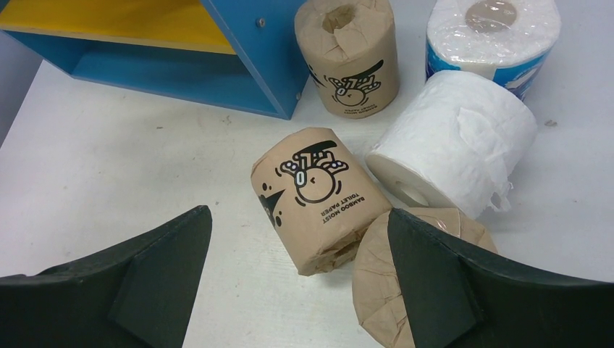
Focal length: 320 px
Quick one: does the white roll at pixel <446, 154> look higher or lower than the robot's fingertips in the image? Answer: higher
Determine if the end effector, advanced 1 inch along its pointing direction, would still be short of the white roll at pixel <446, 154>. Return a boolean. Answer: true
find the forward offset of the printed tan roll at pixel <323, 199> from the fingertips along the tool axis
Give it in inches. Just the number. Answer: 2.9
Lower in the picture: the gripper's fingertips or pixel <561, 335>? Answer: pixel <561, 335>
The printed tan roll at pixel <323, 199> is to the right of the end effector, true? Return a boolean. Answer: true
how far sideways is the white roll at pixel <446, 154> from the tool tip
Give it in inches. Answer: 4.4 to the right
